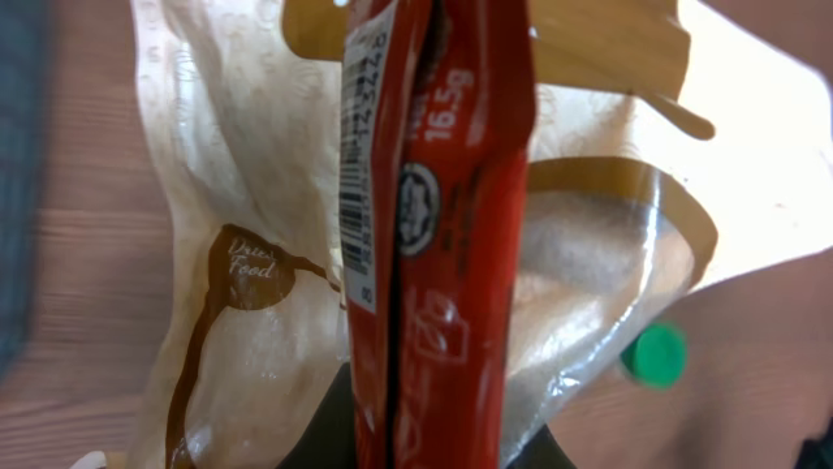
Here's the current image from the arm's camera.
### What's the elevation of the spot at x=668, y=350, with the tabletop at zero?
Approx. 8.2 centimetres.

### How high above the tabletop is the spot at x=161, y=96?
Approx. 0.0 centimetres.

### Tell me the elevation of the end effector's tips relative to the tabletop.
Approx. 33.9 centimetres.

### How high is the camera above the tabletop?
Approx. 43.2 centimetres.

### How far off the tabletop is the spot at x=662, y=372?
Approx. 8.3 centimetres.

